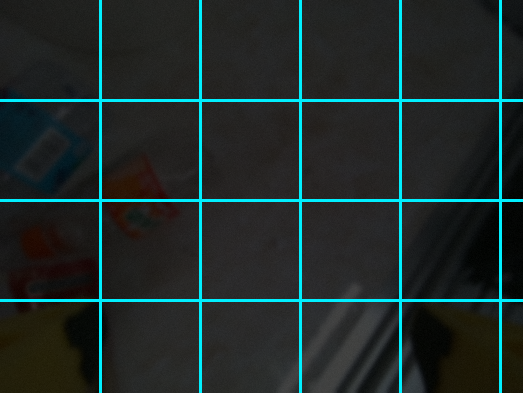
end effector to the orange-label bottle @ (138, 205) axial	13.6 cm
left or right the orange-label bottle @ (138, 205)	left
